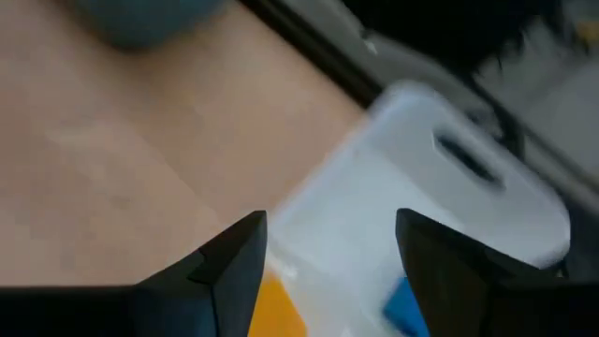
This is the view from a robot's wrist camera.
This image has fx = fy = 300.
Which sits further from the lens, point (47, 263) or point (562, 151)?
Point (562, 151).

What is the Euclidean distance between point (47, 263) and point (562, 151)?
70 in.

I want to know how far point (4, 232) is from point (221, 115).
7 in.

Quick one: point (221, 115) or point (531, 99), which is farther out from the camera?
Point (531, 99).

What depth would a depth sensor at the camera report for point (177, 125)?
10 in.

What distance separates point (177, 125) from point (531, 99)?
68 in.

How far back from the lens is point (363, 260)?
10 in.

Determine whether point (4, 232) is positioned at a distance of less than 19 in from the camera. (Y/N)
Y.

